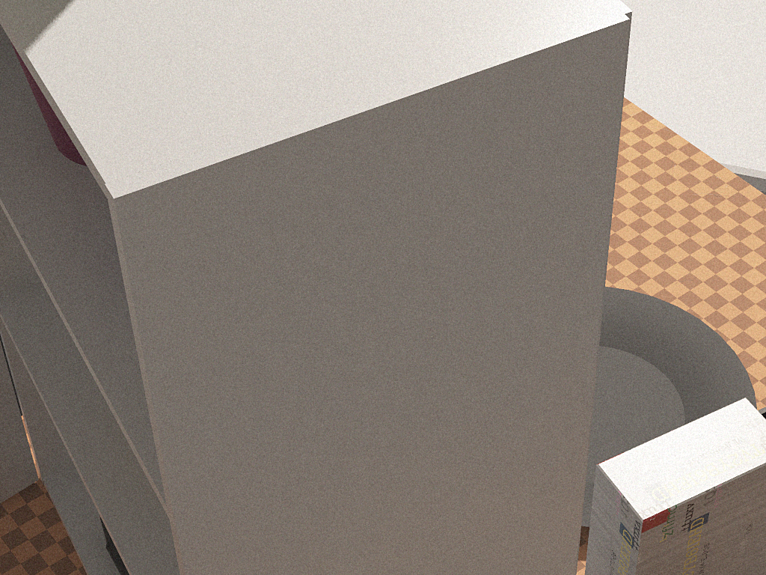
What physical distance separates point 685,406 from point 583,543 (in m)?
0.122

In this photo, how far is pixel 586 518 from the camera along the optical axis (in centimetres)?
94.4

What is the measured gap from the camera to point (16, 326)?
2.828 feet

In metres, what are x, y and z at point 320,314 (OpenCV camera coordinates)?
(-0.021, 0.009, 0.542)

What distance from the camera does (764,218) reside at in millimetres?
1142

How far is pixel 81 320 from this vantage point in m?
0.649

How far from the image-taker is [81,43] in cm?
52.2

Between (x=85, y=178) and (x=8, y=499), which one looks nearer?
(x=85, y=178)

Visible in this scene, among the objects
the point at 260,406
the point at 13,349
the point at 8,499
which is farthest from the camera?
the point at 8,499

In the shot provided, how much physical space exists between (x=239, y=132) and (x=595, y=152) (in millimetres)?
134

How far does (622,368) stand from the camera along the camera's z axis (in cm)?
104.0

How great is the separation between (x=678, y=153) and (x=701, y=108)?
0.821 metres

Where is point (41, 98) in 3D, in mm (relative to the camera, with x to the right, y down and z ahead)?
(-144, -80, 692)

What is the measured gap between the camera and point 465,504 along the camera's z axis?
65.7cm

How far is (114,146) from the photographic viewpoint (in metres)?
0.485

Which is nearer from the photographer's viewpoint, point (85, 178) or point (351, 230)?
point (351, 230)

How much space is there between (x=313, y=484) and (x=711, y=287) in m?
0.558

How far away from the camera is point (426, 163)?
20.47 inches

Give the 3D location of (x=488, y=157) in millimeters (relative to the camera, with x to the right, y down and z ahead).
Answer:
(34, -42, 532)

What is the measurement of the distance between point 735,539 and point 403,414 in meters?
0.269

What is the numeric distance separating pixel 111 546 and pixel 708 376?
38.1 centimetres

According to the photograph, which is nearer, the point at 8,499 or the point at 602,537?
the point at 602,537

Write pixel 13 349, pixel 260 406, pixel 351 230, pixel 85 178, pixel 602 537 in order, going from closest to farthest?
pixel 351 230, pixel 260 406, pixel 85 178, pixel 602 537, pixel 13 349
